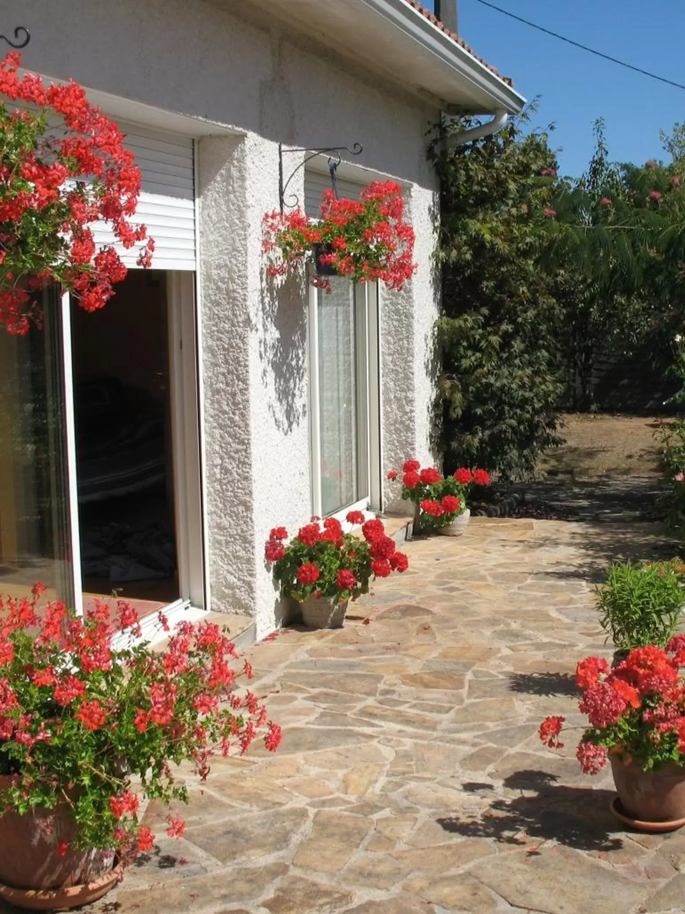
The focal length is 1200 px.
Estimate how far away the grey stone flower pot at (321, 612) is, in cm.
781.6
